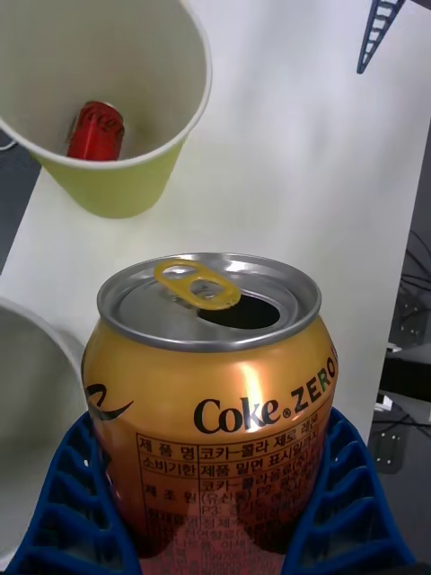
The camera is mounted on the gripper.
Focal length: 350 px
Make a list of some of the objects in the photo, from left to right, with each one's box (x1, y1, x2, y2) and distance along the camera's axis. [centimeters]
- white bucket: [0, 298, 86, 571]; 46.7 cm
- red soda can: [67, 102, 125, 161]; 46.0 cm

